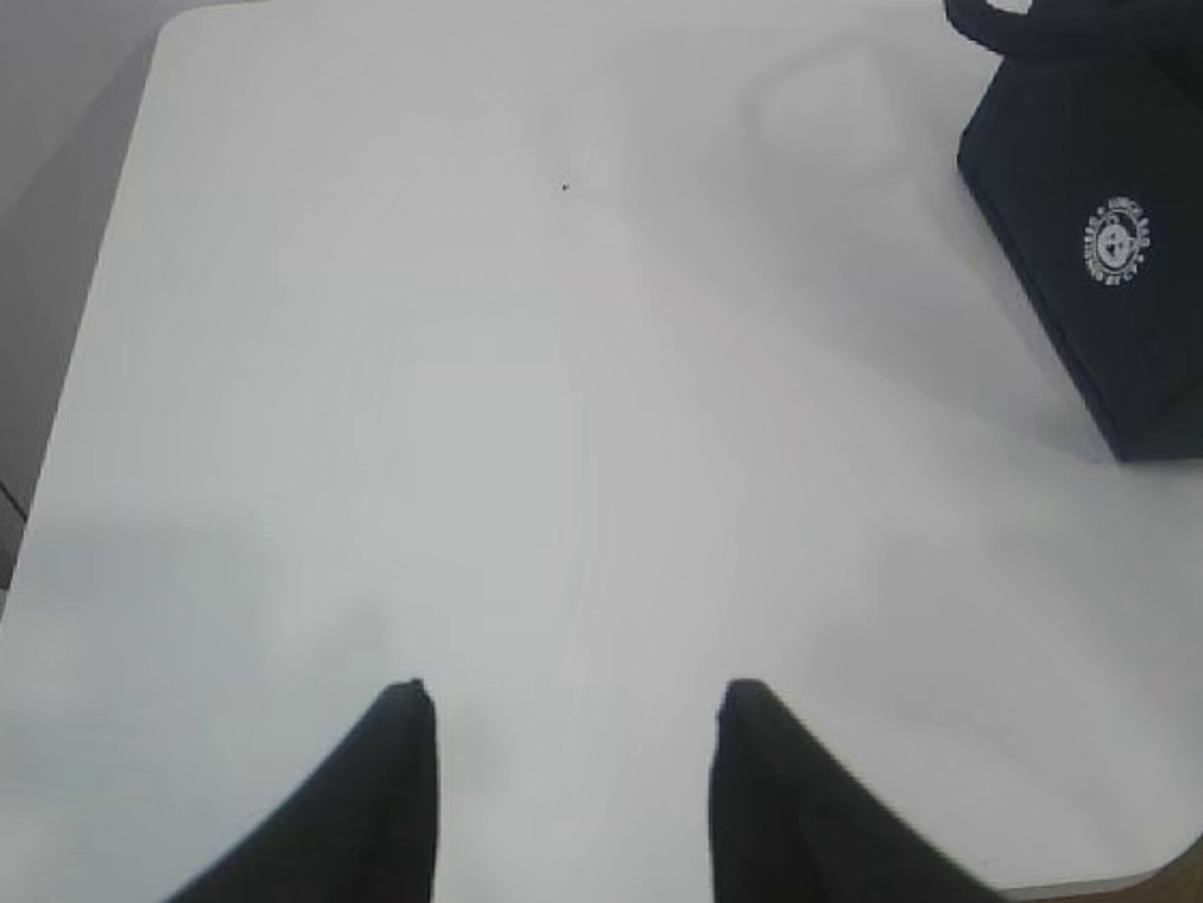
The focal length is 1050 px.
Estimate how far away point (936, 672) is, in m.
0.38
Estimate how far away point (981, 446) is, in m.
0.45
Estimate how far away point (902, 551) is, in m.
0.42
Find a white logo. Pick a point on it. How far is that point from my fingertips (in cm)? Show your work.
Where the fingertips would meet: at (576, 790), depth ≈ 12.0 cm
White logo: at (1120, 230), depth ≈ 42.2 cm
Ahead = object depth - fingertip depth = 42.2 - 12.0 = 30.2 cm
Right of the fingertips ≈ 22.3 cm
Down from the fingertips ≈ -13.4 cm
Straight-line distance = sqrt(ahead^2 + right^2 + down^2) = sqrt(30.2^2 + 22.3^2 + (-13.4)^2) = 39.9 cm
